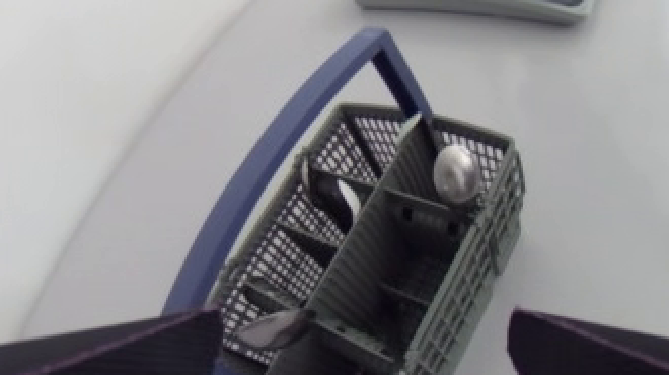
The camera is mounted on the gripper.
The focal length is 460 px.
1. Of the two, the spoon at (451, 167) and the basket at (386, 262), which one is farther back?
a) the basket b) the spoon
a
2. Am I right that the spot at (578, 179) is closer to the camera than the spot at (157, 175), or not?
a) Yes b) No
a
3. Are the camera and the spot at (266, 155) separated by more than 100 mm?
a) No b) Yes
b
